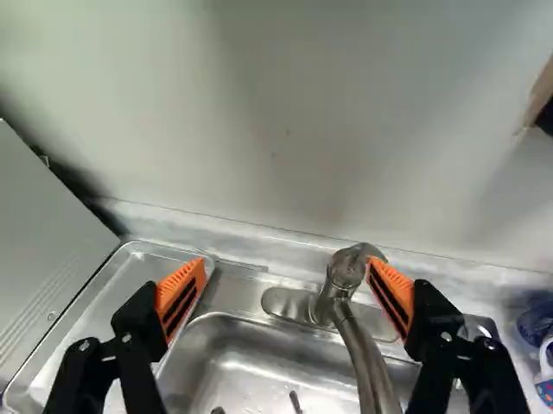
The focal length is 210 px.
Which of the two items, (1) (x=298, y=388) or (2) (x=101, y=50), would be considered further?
(1) (x=298, y=388)

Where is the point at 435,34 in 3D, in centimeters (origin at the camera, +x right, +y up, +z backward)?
(12.7, 15.3, -16.7)

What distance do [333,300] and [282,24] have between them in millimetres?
318

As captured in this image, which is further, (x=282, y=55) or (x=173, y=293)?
(x=282, y=55)

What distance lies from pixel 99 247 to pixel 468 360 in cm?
57.5

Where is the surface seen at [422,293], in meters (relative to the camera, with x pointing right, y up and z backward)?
(0.082, -0.047, -0.123)

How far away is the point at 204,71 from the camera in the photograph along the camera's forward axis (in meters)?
0.229

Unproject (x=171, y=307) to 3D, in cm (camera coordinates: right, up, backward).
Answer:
(-7.1, -5.8, -13.0)

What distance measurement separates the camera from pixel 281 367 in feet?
1.619

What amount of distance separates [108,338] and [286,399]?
396 millimetres

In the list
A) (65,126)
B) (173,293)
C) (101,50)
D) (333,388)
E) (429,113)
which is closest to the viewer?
(173,293)

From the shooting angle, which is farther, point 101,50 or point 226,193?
point 226,193

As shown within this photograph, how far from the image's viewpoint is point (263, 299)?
413 millimetres

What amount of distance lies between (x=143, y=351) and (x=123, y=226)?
49.8cm

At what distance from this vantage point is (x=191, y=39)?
8.20 inches

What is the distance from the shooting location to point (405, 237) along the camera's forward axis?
35.2 centimetres

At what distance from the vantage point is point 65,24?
21.8 centimetres

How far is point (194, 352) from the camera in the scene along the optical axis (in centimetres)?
40.8

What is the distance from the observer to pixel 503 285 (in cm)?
35.0

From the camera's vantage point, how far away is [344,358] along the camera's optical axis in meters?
0.400

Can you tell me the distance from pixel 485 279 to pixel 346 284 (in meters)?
0.285

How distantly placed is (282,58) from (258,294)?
15.40 inches

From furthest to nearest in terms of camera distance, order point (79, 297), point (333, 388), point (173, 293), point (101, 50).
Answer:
1. point (333, 388)
2. point (79, 297)
3. point (101, 50)
4. point (173, 293)
